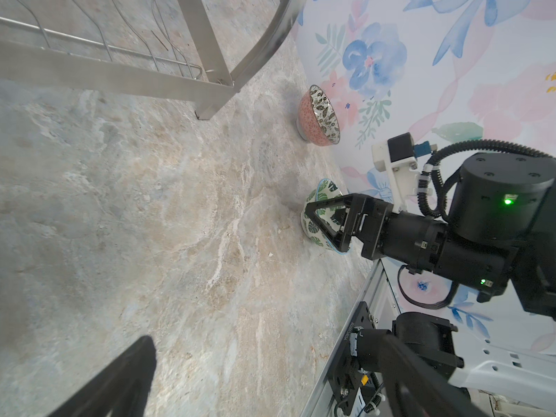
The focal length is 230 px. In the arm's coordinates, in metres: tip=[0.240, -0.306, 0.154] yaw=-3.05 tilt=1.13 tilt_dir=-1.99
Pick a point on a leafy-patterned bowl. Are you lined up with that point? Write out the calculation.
Leafy-patterned bowl: pixel (327, 190)
Going straight down, the gripper lands at: (135, 342)
Error right in the picture ≈ 0.255 m
Error up in the picture ≈ 0.220 m
Picture right, in the arm's axes = (cos(yaw), sin(yaw)) = (cos(-3.05), sin(-3.05)) = (-0.996, -0.091)
Picture up, in the arm's axes = (-sin(yaw), cos(yaw)) = (0.091, -0.996)
Move = error right × picture right + error up × picture up = 0.255 × (-0.996, -0.091) + 0.220 × (0.091, -0.996) = (-0.234, -0.242) m
Target = tip + move = (0.240, -0.306) + (-0.234, -0.242) = (0.006, -0.548) m
Length of the move = √((-0.234)² + (-0.242)²) = 0.337 m
Lined up (within 0.02 m)? 0.337 ≥ 0.02, so no
